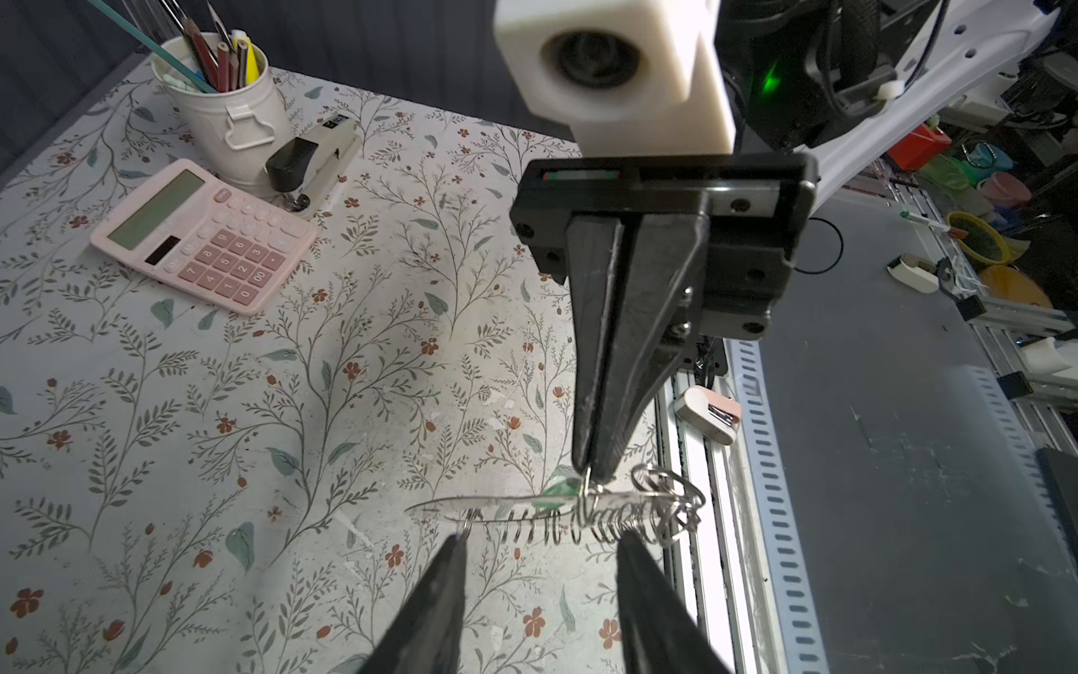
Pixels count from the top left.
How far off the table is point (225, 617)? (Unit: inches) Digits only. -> 0.0
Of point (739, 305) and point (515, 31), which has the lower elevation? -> point (739, 305)
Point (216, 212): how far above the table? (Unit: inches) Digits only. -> 0.9
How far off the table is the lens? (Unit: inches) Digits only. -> 14.4
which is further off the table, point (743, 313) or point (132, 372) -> point (743, 313)
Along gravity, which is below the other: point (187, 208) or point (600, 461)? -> point (187, 208)
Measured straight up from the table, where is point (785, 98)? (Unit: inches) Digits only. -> 11.0
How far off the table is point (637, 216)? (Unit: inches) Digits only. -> 11.0
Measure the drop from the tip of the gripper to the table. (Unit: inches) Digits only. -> 10.2
